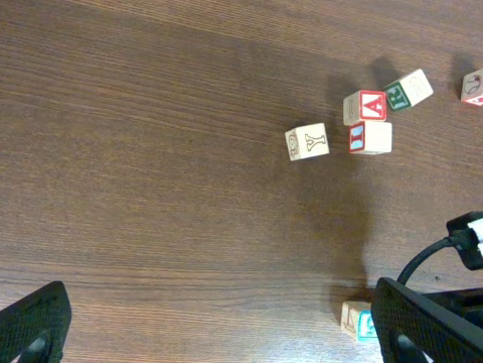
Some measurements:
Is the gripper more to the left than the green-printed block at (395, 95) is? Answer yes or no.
Yes
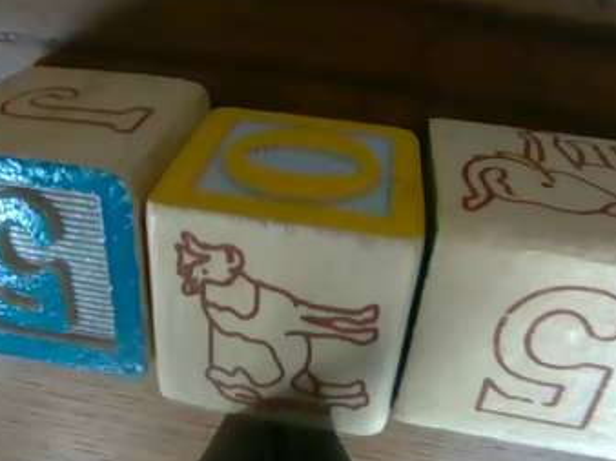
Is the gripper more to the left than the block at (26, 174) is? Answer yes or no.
No
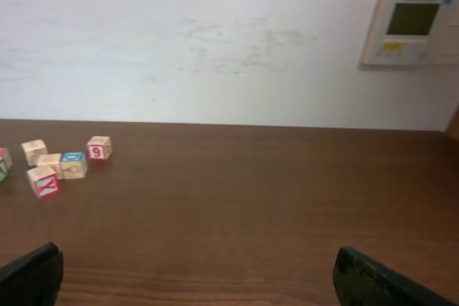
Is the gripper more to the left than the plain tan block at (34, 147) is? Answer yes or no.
No
